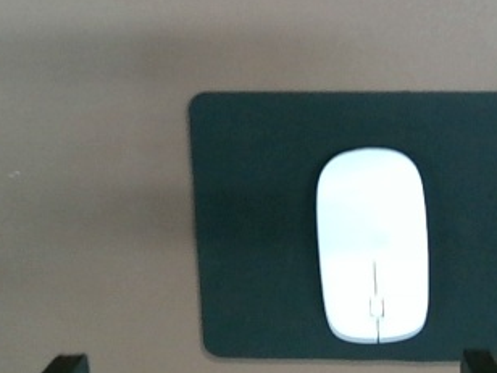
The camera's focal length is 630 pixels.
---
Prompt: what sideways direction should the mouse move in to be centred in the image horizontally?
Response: Left

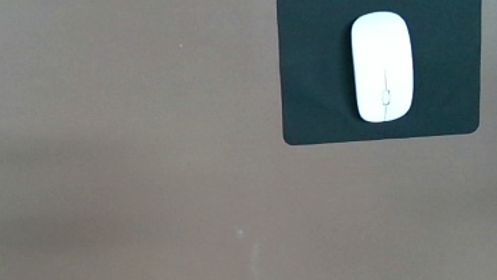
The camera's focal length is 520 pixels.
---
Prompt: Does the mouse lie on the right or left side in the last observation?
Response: Right

